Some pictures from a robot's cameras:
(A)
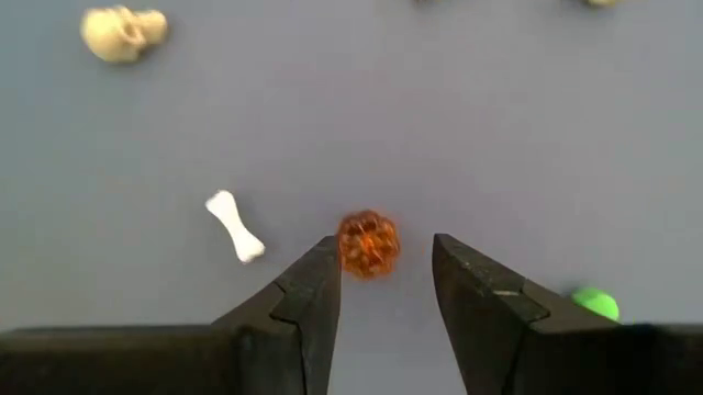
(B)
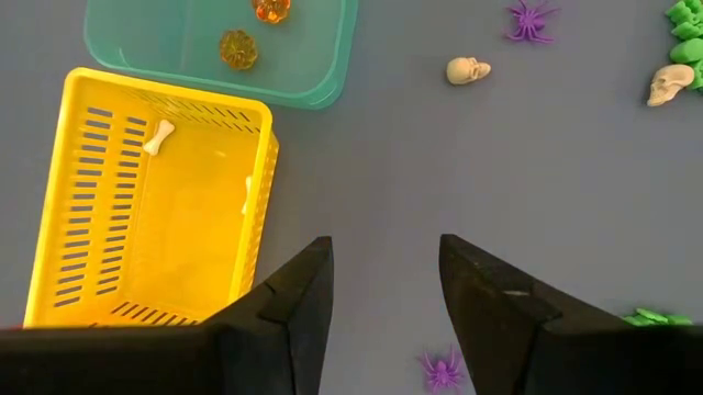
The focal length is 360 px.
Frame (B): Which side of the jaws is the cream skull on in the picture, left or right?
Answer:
right
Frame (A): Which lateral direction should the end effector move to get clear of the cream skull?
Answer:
right
